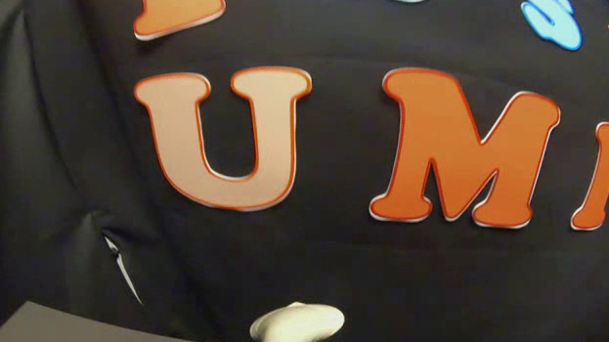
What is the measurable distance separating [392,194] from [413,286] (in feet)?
0.853

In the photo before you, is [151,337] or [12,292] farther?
[12,292]

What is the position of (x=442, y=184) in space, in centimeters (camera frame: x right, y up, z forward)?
(26.3, -1.7, 57.1)

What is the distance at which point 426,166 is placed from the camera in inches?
22.24

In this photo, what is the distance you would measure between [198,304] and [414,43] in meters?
0.960

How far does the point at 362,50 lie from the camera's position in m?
0.516

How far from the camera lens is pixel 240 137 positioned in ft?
1.985

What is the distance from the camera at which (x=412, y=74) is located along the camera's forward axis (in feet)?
1.693

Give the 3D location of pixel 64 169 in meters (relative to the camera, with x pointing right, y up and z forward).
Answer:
(-0.611, 0.035, 0.664)

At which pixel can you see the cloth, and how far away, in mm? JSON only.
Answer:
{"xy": [121, 265], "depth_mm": 814}

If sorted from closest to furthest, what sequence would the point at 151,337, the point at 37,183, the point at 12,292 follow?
1. the point at 151,337
2. the point at 12,292
3. the point at 37,183

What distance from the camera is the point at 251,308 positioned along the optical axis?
0.785 m

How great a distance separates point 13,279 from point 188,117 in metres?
0.583

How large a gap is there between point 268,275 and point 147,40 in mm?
664

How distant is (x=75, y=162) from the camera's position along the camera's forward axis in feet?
2.187

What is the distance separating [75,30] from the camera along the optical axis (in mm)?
551

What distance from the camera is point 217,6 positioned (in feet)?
1.678

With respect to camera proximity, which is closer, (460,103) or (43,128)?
(460,103)
